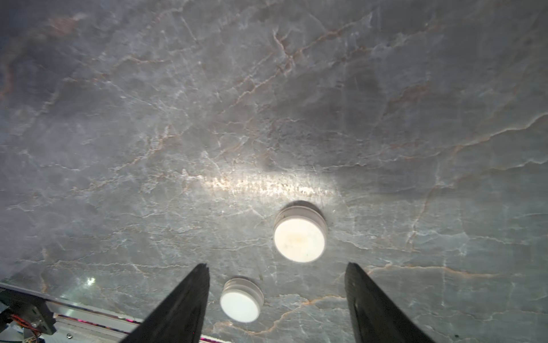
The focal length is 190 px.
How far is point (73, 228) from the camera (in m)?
0.21
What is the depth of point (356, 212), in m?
0.13
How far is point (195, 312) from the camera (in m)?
0.08
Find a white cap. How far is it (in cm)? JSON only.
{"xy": [301, 226], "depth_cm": 13.4}
